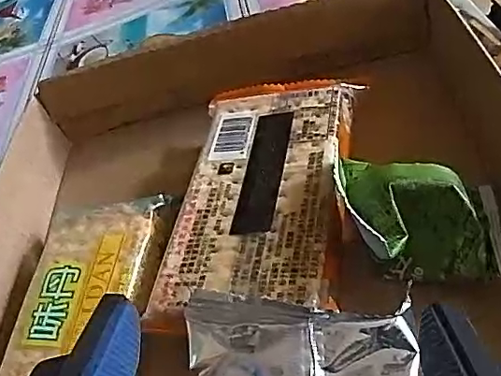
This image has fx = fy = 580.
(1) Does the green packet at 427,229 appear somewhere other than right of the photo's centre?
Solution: no
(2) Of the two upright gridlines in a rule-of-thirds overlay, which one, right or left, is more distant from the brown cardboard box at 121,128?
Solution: right
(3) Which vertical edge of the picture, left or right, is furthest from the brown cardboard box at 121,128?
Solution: right
